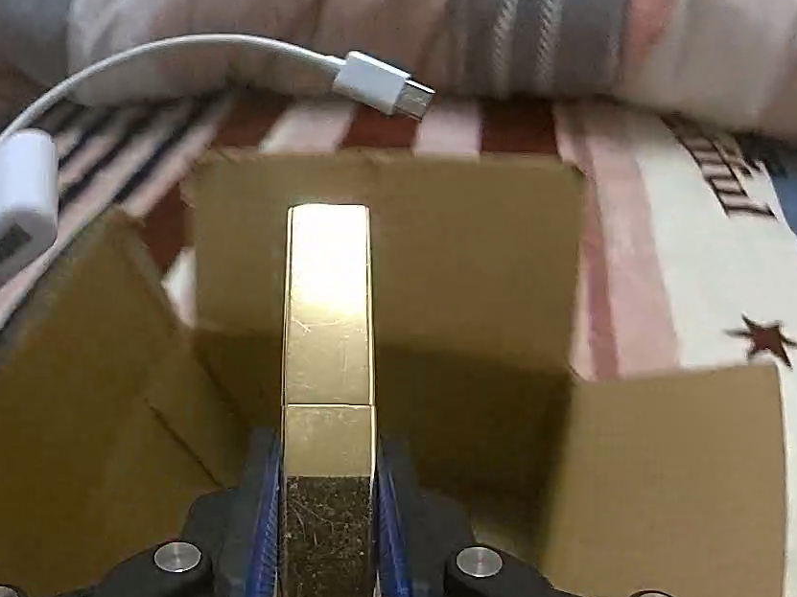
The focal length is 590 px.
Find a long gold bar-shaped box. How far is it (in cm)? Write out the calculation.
Position in the image: (326, 342)
Edge pixels: (282, 418), (374, 419)
Size in pixels = √((374 − 282)² + (419 − 418)²) = 92 px
Physical size ≈ 1.7 cm
Distance from the camera = focal length × physical size / size in pixels = 590 × 1.7 / 92 = 10.9 cm
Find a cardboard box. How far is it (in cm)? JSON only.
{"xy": [107, 416], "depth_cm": 19.7}
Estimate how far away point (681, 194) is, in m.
0.417
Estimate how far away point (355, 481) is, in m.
0.106
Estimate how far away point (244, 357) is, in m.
0.244
